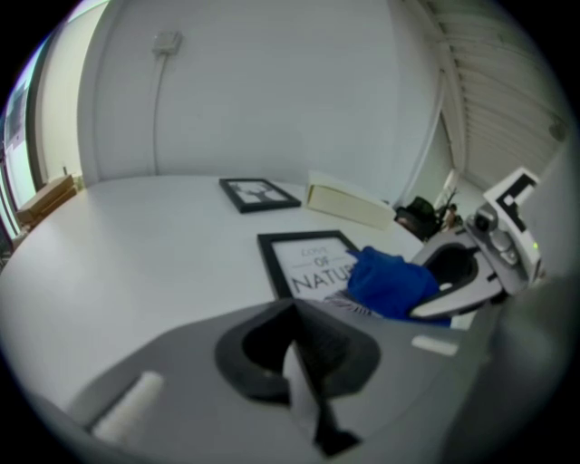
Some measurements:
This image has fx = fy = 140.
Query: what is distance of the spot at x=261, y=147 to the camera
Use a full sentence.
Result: The depth of the spot at x=261, y=147 is 487 mm.
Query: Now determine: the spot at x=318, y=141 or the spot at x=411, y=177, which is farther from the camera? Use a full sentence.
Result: Of the spot at x=318, y=141 and the spot at x=411, y=177, the more distant from the viewpoint is the spot at x=411, y=177.
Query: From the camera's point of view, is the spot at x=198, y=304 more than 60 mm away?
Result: yes
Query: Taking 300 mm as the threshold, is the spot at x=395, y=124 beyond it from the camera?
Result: yes
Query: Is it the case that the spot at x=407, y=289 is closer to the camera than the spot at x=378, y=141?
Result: yes
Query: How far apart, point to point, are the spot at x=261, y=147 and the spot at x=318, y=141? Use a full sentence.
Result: Going straight from the spot at x=261, y=147 to the spot at x=318, y=141 covers 262 mm.
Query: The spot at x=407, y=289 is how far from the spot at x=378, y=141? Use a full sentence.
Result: The distance separating the spot at x=378, y=141 and the spot at x=407, y=289 is roughly 937 mm.
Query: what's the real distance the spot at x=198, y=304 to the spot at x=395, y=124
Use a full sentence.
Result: The straight-line distance between the spot at x=198, y=304 and the spot at x=395, y=124 is 1243 mm.
